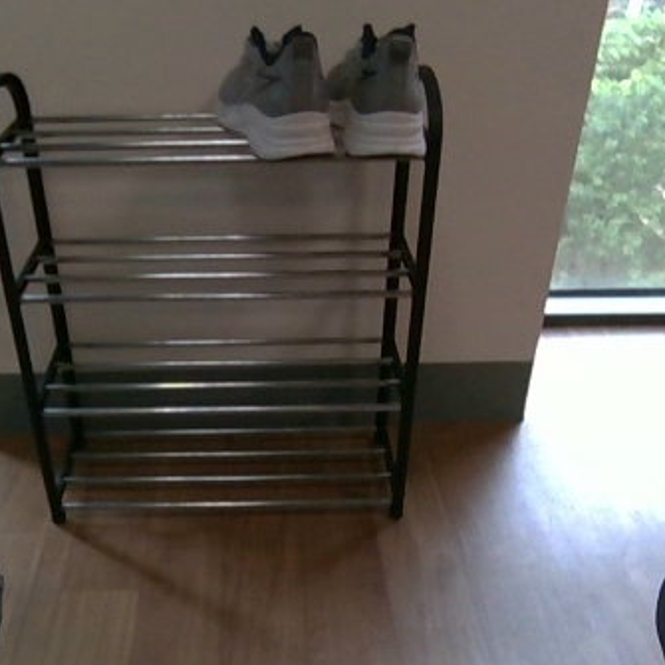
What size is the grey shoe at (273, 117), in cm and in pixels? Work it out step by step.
Real size ≈ 13.1 cm
Edges: (266, 43), (277, 158)
Size in the image = √((277 − 266)² + (158 − 43)²) = 116 px
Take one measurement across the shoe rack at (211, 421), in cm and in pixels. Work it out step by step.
Real size ≈ 52.8 cm
Edges: (5, 299), (426, 293)
Size in the image = √((426 − 5)² + (299 − 293)²) = 421 px
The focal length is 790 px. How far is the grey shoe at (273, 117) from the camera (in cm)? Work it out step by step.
Distance from the camera = focal length × real size / size in the image = 790 × 13.1 / 116 = 89.2 cm
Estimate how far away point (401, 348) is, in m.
1.224
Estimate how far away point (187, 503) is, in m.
1.079
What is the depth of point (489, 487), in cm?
115.0
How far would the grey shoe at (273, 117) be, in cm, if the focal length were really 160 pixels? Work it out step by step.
Distance from the camera = focal length × real size / size in the image = 160 × 13.1 / 116 = 18.1 cm
